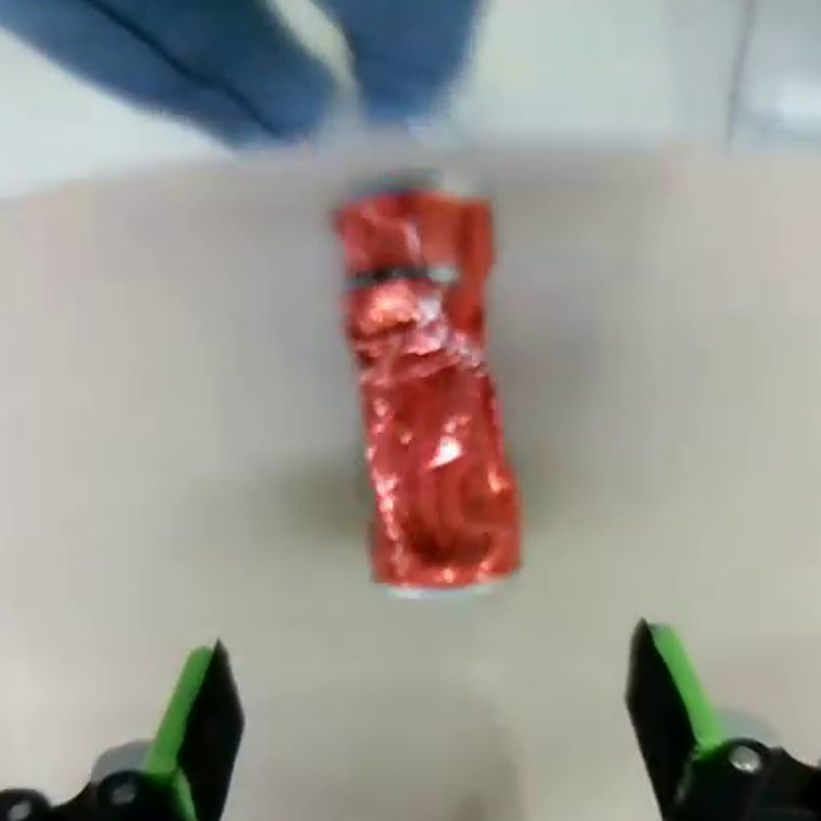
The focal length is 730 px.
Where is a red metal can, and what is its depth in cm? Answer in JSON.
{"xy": [415, 234], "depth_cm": 20.0}
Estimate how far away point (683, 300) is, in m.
0.246
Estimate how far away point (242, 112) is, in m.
0.225
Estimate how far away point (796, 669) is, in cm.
28.0
